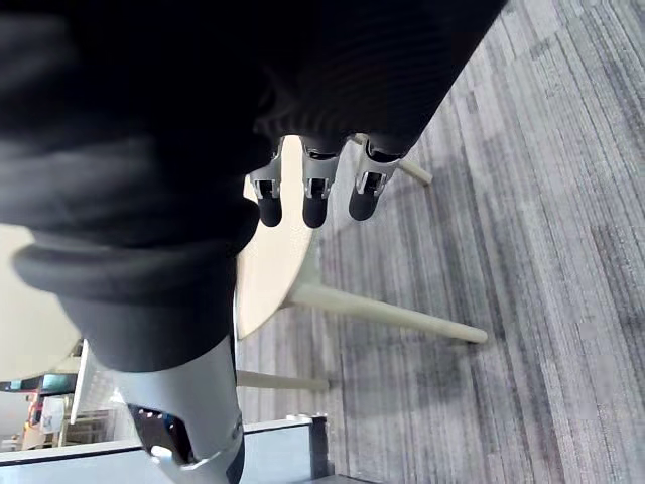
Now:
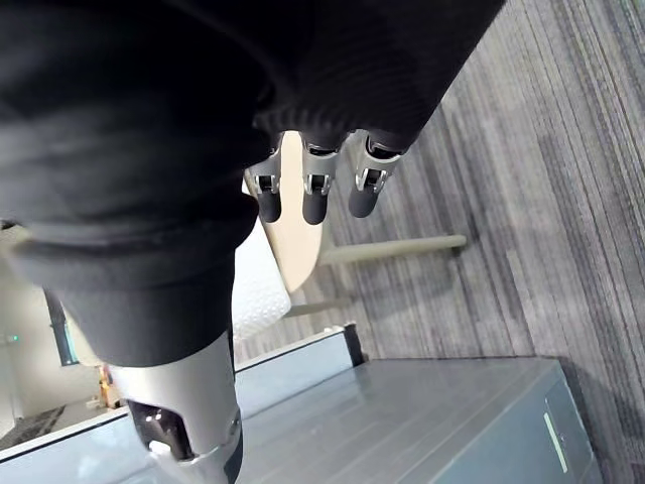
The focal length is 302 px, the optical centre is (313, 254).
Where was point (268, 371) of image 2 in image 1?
hidden
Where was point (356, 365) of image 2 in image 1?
[315, 477]
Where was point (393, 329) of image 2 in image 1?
[374, 437]
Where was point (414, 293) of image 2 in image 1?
[409, 394]
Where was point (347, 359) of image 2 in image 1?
[306, 465]
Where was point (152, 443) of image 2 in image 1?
on the gripper
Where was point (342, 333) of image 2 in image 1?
[307, 426]
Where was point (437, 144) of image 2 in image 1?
[462, 221]
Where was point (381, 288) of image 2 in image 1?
[368, 378]
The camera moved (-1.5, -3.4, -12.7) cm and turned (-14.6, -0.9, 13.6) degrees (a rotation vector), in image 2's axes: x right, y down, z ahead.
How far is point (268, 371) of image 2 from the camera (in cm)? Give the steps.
Match in image 1: hidden, so can't triangulate
Depth by eye ≈ 75.8 cm
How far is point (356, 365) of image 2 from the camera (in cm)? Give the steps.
Match in image 1: (315, 477)
Lens distortion: small
Corrected for the turn = (315, 477) rotated by (14.6, 0.9, -13.6) degrees = (356, 370)
Shift in y = 370 − 365 = 5 px, too small to triangulate
Depth by eye ≈ 90.5 cm
